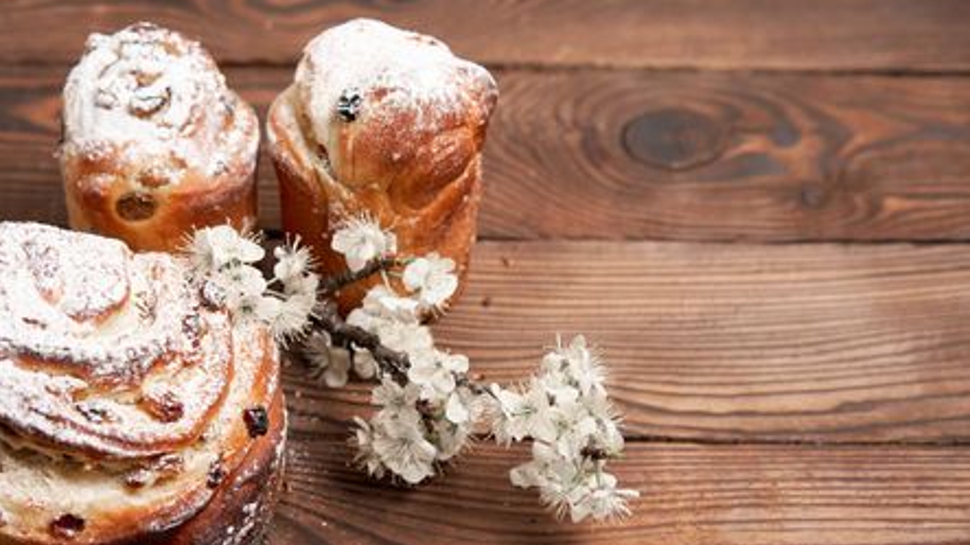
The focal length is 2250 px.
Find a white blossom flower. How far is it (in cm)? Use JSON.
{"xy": [403, 445], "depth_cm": 71.7}
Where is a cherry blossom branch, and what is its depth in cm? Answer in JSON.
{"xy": [421, 366], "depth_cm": 70.2}
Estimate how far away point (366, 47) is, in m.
0.73
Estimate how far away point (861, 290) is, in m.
0.81
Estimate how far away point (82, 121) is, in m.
0.72
